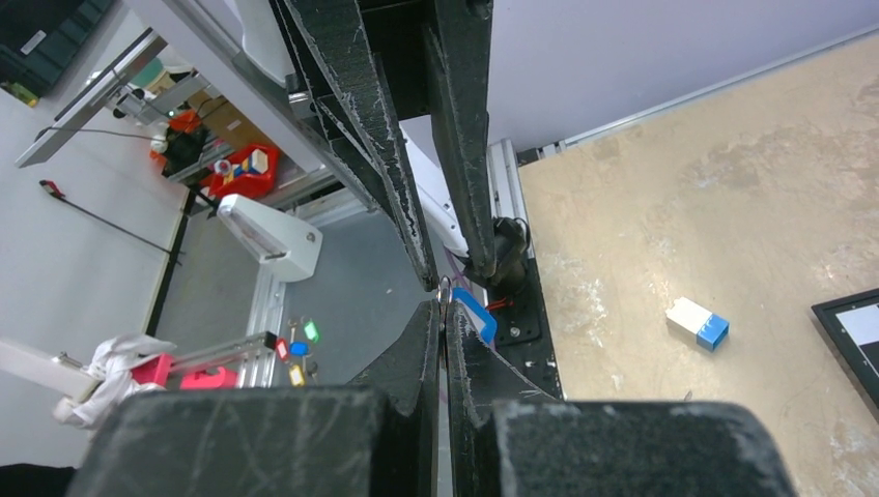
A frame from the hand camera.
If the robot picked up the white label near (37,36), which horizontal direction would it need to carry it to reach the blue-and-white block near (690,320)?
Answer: right
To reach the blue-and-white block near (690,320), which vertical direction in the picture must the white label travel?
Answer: down
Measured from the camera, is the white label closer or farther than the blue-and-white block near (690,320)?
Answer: farther
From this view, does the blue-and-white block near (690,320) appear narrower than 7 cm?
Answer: Yes
